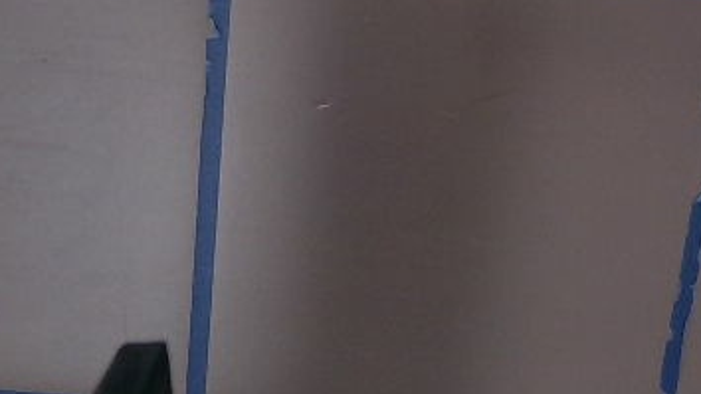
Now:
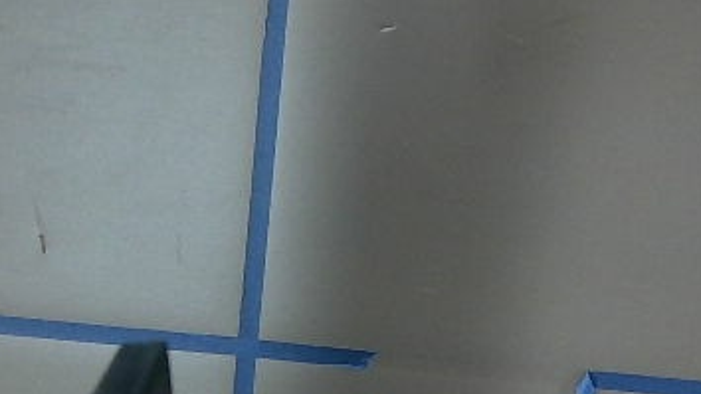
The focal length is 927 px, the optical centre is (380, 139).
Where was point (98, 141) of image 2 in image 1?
[42, 218]
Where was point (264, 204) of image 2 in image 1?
[206, 276]
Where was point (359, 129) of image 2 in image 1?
[297, 202]
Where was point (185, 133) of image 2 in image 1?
[127, 209]
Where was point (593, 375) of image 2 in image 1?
out of view
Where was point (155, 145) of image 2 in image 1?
[98, 221]
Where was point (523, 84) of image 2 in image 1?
[455, 156]
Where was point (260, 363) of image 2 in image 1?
out of view
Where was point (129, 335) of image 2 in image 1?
out of view
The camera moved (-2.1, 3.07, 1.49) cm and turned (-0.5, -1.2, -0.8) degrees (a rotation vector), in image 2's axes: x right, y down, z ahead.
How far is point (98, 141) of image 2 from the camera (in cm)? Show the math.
In image 1: (42, 218)
Lens distortion: small
Without the rotation = (42, 218) rotated by (0.5, 1.2, 0.8) degrees = (63, 205)
Parallax in y = 205 − 141 = 64 px
Pixels from centre = 205 − 139 = 66 px
Depth = (focal length × move down − pixels from centre × move ahead) / parallax = (927 × 3.07 − 66 × 1.49) / 64 = (2845.89 − 98.34) / 64 = 2747.55 / 64 = 42.9 cm
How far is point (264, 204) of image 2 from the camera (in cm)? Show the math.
In image 1: (206, 276)
Lens distortion: small
Without the rotation = (206, 276) rotated by (0.5, 1.2, 0.8) degrees = (224, 265)
Parallax in y = 265 − 204 = 61 px
Pixels from centre = 265 − 139 = 126 px
Depth = (focal length × move down − pixels from centre × move ahead) / parallax = (927 × 3.07 − 126 × 1.49) / 61 = (2845.89 − 187.74) / 61 = 2658.15 / 61 = 43.6 cm
